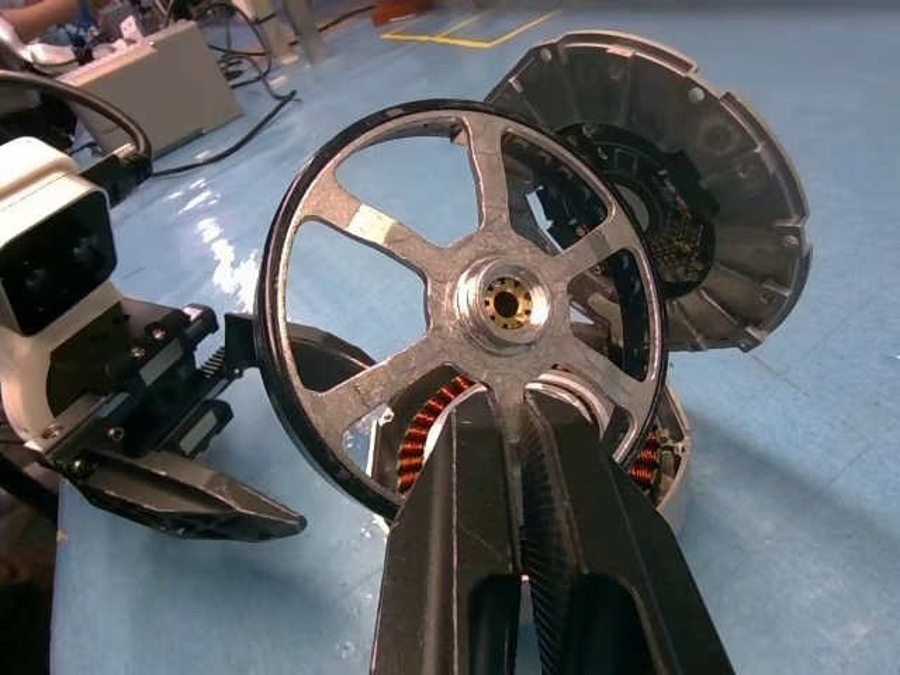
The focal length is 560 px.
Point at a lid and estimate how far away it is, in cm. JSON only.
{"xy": [708, 182], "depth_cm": 11.6}
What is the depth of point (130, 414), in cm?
18.3
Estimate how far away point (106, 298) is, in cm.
18.8
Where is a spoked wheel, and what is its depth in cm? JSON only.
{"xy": [498, 298], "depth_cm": 10.2}
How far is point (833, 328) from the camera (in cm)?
20.1
